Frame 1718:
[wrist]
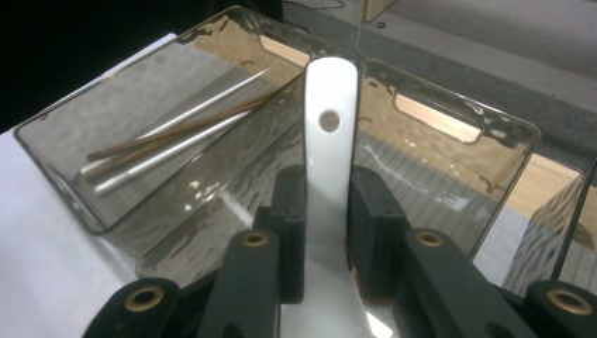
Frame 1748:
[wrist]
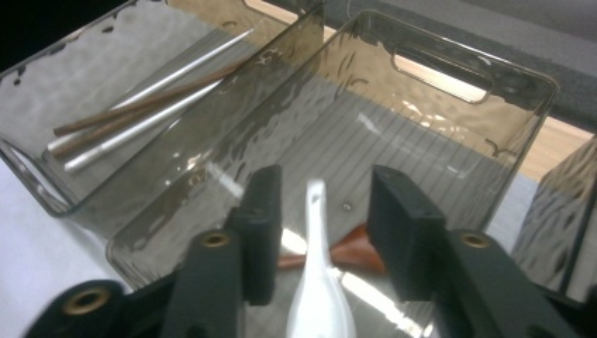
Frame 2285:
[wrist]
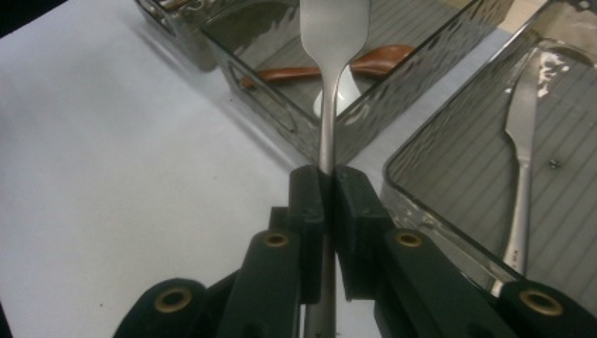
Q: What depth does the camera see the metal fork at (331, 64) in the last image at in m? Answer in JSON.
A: {"result_m": 0.090}
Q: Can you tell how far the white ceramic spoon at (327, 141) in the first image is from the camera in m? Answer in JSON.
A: {"result_m": 0.081}
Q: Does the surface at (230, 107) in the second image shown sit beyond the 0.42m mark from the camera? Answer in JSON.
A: {"result": false}
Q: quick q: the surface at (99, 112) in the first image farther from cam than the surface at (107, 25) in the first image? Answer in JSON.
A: {"result": false}
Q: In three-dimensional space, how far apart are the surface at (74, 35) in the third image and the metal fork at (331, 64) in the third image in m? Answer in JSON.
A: {"result_m": 0.452}
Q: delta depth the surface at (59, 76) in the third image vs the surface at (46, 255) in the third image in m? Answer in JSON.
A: {"result_m": 0.102}
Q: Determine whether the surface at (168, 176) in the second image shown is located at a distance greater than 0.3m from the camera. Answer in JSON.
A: {"result": false}
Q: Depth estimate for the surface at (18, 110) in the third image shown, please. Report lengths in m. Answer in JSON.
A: {"result_m": 0.348}
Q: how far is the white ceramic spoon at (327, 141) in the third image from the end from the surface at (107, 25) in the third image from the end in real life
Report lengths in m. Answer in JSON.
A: {"result_m": 0.576}
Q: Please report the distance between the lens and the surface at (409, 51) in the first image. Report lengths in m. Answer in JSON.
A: {"result_m": 1.486}
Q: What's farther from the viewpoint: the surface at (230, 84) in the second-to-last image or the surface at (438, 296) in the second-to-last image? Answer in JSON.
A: {"result": "surface at (230, 84) in the second-to-last image"}
